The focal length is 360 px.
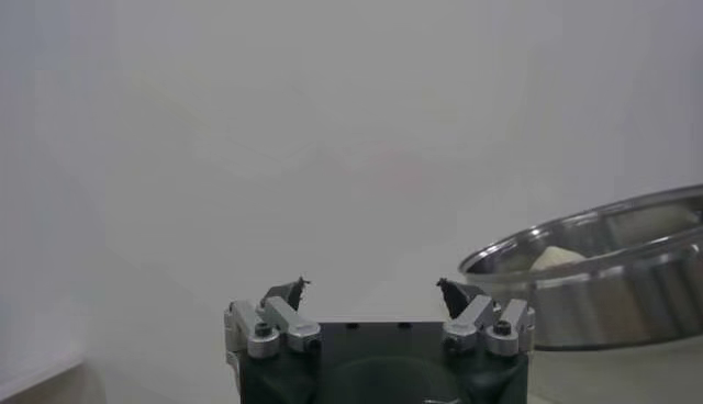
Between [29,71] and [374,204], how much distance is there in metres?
0.677

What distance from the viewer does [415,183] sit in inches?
27.54

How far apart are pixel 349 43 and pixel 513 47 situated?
1.075 feet

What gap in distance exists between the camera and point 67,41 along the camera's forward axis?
656 millimetres

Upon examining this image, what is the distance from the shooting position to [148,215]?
0.667 metres

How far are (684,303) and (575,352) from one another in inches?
3.36

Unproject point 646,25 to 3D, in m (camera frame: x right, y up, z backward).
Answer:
(0.619, 0.375, -0.756)

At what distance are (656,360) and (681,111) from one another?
735mm

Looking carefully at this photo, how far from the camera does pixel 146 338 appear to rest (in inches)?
26.20

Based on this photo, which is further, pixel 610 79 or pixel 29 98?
pixel 610 79

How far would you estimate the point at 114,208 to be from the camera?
663mm

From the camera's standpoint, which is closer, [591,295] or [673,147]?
[591,295]

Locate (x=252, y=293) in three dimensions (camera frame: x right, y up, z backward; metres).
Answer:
(-0.191, -0.170, -0.679)

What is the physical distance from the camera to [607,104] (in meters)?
0.738

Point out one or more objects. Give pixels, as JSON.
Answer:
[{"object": "bun", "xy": [554, 259]}]

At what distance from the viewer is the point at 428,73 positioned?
0.701m

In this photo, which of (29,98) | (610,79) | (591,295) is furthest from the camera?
(610,79)

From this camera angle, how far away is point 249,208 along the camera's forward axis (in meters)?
0.679
